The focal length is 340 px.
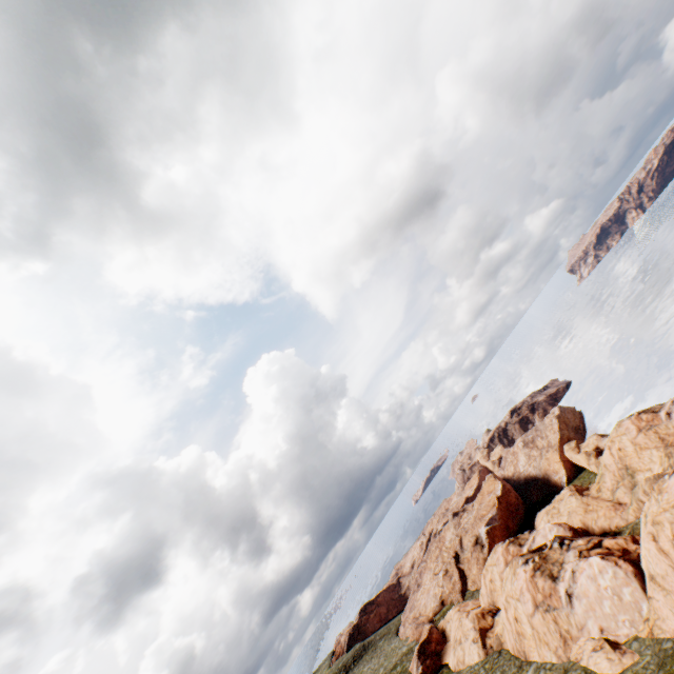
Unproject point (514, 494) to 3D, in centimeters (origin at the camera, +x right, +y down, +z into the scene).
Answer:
(3926, 3483, 7456)

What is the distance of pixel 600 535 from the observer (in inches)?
1660

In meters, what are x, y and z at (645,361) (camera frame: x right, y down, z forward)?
(70.10, 5.63, 76.69)

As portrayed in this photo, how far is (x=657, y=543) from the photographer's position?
23906mm

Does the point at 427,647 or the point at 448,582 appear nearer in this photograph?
the point at 427,647

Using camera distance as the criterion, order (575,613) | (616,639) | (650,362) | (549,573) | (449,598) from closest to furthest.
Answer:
(616,639) → (575,613) → (549,573) → (449,598) → (650,362)

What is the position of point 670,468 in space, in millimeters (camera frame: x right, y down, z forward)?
(37553, 14772, 37969)

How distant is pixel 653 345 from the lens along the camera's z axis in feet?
255

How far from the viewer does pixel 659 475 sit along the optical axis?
37.3m

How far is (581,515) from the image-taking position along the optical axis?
46.1 meters

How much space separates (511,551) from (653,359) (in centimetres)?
5858

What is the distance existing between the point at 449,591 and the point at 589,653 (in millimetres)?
45068

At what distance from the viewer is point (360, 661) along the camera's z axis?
227 feet

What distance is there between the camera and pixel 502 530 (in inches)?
2530

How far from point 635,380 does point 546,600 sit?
6667cm

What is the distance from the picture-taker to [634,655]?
902 inches

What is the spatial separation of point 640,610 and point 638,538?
6.62 meters

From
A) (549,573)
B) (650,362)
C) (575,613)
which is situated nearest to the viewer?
(575,613)

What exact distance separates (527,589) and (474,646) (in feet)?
47.3

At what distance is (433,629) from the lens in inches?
2055

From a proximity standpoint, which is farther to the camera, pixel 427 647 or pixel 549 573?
pixel 427 647

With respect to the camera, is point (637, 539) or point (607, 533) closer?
point (637, 539)

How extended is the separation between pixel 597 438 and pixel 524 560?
148 feet
